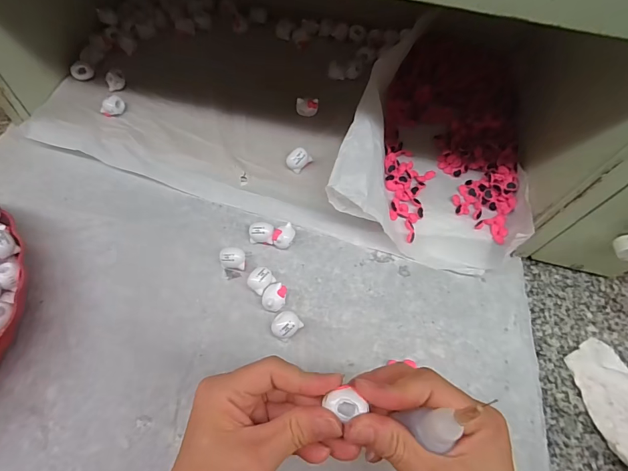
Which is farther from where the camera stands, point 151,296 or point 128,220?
point 128,220

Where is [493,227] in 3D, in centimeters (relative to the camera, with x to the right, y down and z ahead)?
(18.5, -0.8, 40.4)

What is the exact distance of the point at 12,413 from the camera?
28.7cm

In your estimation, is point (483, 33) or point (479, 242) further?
point (483, 33)

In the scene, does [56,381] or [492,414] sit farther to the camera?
[56,381]

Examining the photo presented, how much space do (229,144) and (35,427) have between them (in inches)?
12.59

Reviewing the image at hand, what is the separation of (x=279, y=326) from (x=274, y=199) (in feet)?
0.478

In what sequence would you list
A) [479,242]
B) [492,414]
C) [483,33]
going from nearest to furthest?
[492,414] < [479,242] < [483,33]

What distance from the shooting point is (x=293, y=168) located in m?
0.409

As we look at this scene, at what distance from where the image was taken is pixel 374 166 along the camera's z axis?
0.356 m

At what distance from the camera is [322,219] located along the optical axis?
41.1 cm

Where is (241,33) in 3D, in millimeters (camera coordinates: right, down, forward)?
(-104, -285, 520)

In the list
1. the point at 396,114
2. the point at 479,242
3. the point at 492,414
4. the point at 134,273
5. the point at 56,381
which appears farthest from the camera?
the point at 396,114

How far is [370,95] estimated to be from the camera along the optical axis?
0.387 metres

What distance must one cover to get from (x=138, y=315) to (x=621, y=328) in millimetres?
466

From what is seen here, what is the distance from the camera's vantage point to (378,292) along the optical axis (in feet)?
1.242

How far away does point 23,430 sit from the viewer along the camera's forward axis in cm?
28.2

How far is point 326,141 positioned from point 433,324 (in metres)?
0.228

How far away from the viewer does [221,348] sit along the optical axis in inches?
13.10

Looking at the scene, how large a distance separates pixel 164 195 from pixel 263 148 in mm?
123

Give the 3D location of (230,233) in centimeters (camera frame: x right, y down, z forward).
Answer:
(-9.0, -0.2, 39.2)

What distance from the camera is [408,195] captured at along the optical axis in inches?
16.07

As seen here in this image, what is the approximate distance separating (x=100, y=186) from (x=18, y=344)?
0.174 meters
